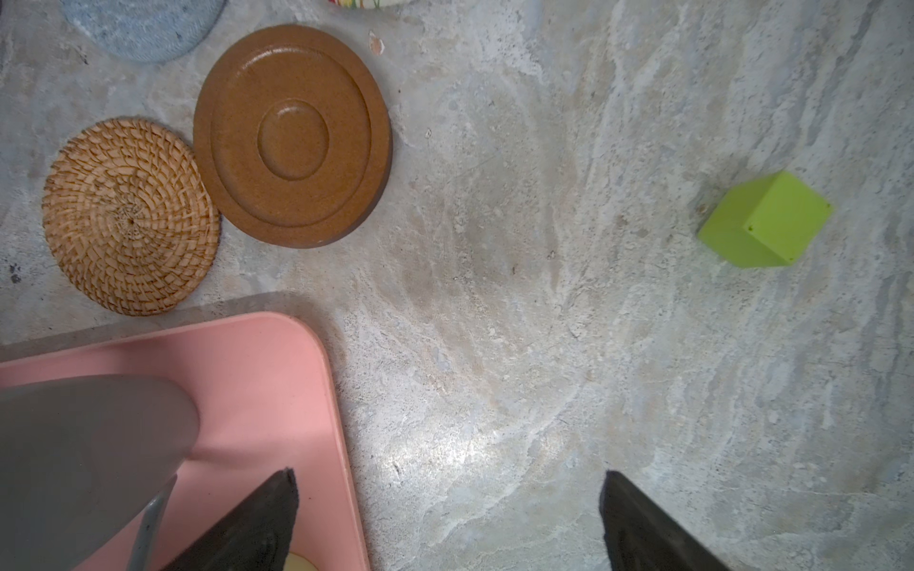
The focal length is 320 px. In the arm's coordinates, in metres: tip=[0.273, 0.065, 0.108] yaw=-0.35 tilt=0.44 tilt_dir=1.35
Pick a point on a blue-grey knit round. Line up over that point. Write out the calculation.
Blue-grey knit round: pixel (147, 30)
Going straight down, the gripper lands at: (455, 387)
Error right in the picture ≈ -0.173 m
Error up in the picture ≈ 0.189 m
Picture right, in the arm's axes = (cos(yaw), sin(yaw)) = (cos(-0.35), sin(-0.35)) = (0.939, -0.343)
Picture up, in the arm's axes = (-sin(yaw), cos(yaw)) = (0.343, 0.939)
Move = error right * picture right + error up * picture up = -0.173 * (0.939, -0.343) + 0.189 * (0.343, 0.939) = (-0.098, 0.237) m
Target = tip + move = (0.273, 0.065) + (-0.098, 0.237) = (0.175, 0.302) m
Length of the move = sqrt((-0.098)^2 + 0.237^2) = 0.256 m
Lined up already (within 0.02 m)? 0.256 >= 0.02, so no
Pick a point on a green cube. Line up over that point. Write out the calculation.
Green cube: pixel (769, 217)
Going straight down, the gripper lands at: (455, 387)
Error right in the picture ≈ 0.145 m
Error up in the picture ≈ 0.087 m
Picture right, in the arm's axes = (cos(yaw), sin(yaw)) = (cos(-0.35), sin(-0.35)) = (0.939, -0.343)
Picture up, in the arm's axes = (-sin(yaw), cos(yaw)) = (0.343, 0.939)
Move = error right * picture right + error up * picture up = 0.145 * (0.939, -0.343) + 0.087 * (0.343, 0.939) = (0.166, 0.032) m
Target = tip + move = (0.273, 0.065) + (0.166, 0.032) = (0.439, 0.097) m
Length of the move = sqrt(0.166^2 + 0.032^2) = 0.169 m
Lined up already (within 0.02 m)? 0.169 >= 0.02, so no
